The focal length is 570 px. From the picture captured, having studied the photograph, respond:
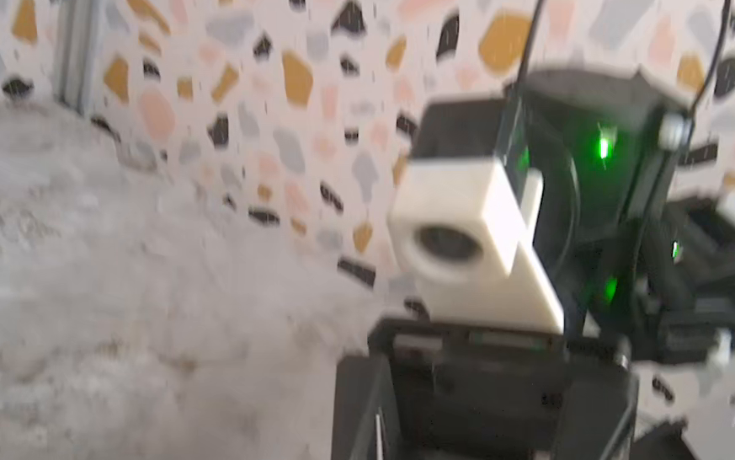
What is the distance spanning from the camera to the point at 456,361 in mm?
207

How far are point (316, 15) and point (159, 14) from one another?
0.202 meters

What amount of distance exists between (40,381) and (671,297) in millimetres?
407

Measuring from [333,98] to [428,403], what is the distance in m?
0.557

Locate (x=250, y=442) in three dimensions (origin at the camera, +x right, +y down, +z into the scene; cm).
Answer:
(-9.2, 15.7, 42.8)

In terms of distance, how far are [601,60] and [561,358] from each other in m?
0.549

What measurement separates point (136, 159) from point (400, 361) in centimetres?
58.0

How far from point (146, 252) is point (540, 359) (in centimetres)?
46.9

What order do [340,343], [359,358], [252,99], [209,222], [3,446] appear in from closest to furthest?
[359,358] → [3,446] → [340,343] → [209,222] → [252,99]

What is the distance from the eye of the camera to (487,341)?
213 mm

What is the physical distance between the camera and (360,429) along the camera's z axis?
0.639ft

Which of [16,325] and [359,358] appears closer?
[359,358]

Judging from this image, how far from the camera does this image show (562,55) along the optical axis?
673 mm

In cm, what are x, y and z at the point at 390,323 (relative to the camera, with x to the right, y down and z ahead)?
(1.0, 3.8, 23.5)

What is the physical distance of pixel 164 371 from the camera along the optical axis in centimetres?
45.3

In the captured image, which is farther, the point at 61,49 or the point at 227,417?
the point at 61,49

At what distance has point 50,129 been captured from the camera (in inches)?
27.14

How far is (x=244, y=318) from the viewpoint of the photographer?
554 millimetres

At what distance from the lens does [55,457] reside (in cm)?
35.5

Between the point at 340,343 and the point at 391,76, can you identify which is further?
the point at 391,76

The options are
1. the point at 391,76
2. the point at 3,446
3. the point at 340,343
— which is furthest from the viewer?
the point at 391,76

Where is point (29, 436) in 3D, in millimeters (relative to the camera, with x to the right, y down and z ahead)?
(-221, 128, 360)

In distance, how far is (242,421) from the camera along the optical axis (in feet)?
1.451
